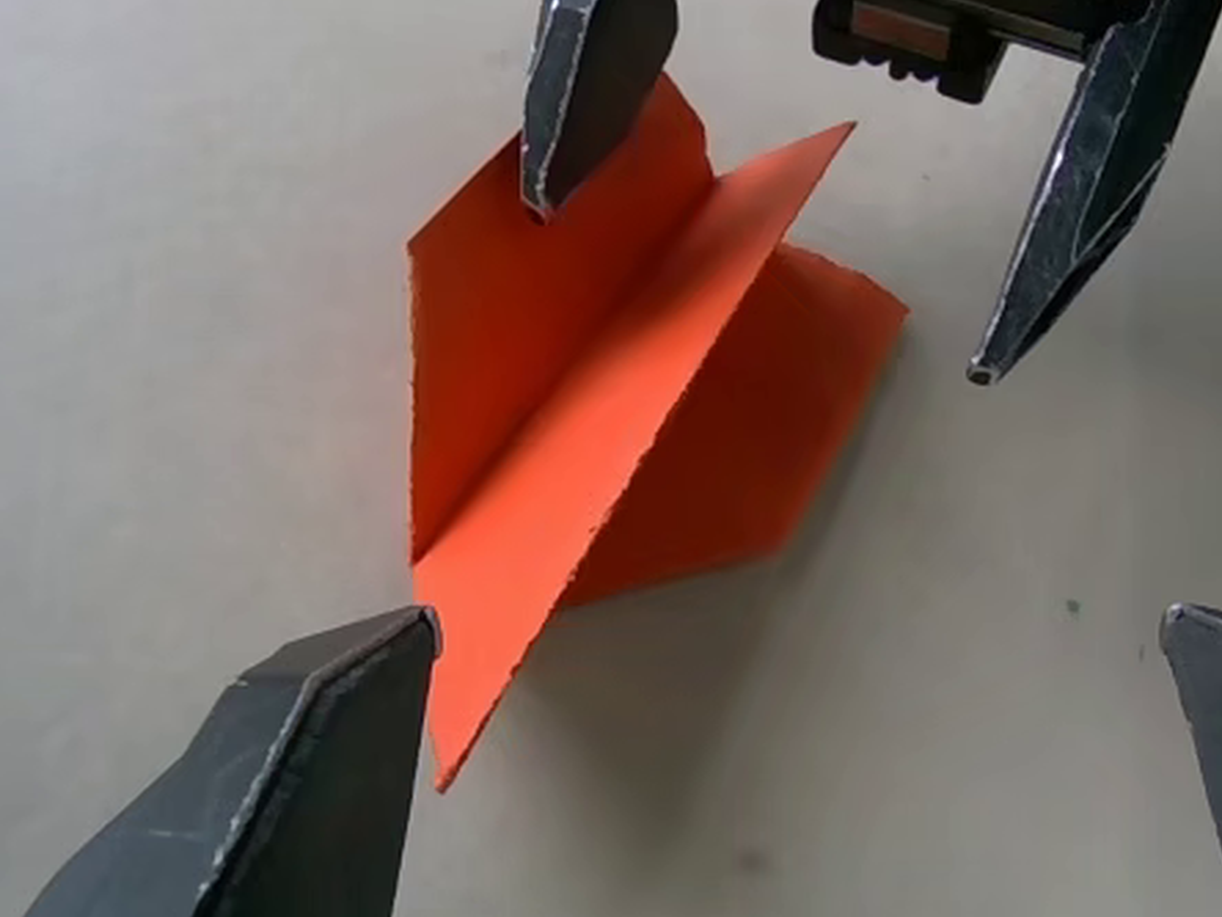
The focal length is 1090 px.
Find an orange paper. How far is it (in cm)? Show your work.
Position in the image: (645, 373)
Opposite edges: (454, 195), (720, 563)
Span in the image = sqrt((720 - 454)^2 + (563 - 195)^2) = 454 px
Actual span: about 7.4 cm
Distance from the camera = focal length * actual span / span in the image = 1090 * 7.4 / 454 = 17.8 cm
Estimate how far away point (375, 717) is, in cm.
8.2
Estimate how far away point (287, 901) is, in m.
0.066
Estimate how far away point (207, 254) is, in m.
0.199
